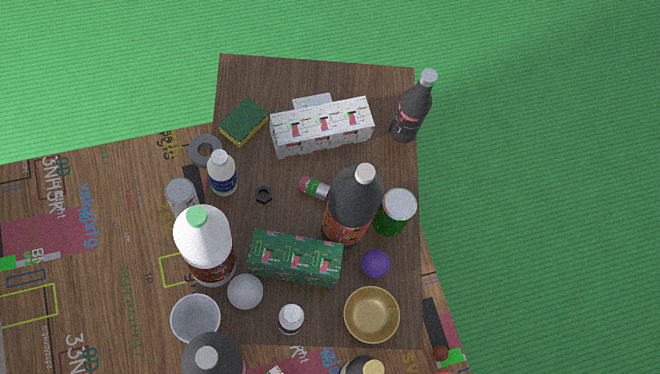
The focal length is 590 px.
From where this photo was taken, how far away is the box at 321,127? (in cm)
120.6
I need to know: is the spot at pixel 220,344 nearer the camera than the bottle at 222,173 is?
yes
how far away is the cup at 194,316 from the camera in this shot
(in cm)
111.5
